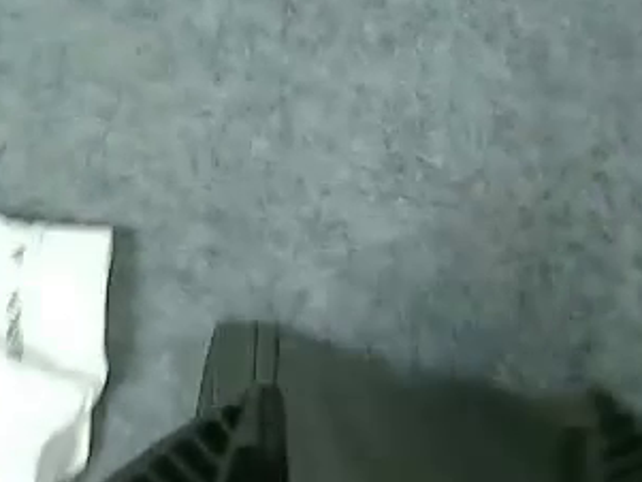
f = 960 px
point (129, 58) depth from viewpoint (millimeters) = 307
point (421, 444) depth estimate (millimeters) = 260
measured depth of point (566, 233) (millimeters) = 301
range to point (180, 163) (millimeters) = 296
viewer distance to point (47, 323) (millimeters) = 260
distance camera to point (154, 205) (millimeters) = 291
